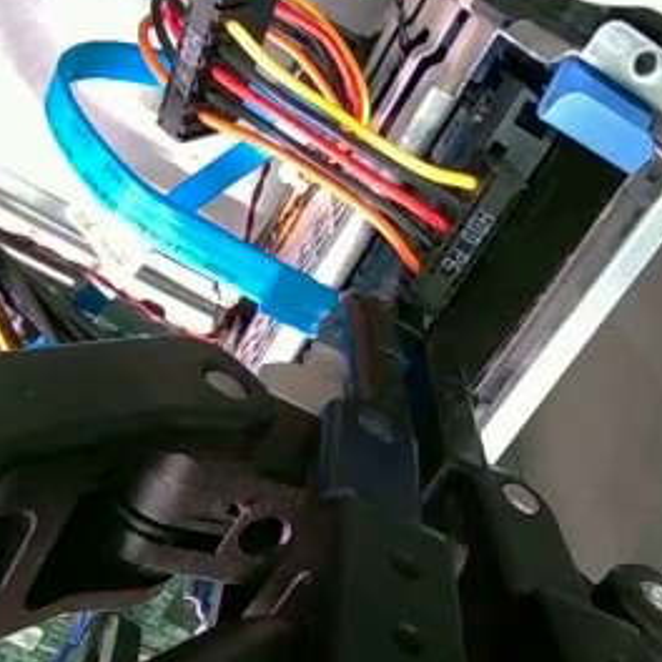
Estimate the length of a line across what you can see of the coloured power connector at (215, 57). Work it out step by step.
True span: about 1.0 cm
Edge pixels: (180, 47), (247, 66)
Apparent span = sqrt((247 - 180)^2 + (66 - 47)^2) = 70 px
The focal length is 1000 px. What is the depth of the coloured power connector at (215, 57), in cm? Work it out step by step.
Depth = focal length * true span / apparent span = 1000 * 1.0 / 70 = 14.3 cm
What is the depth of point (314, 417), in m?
0.124
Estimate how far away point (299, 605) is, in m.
0.095
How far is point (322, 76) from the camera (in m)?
0.192
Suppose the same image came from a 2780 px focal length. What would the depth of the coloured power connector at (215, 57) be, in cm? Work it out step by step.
Depth = focal length * true span / apparent span = 2780 * 1.0 / 70 = 39.7 cm
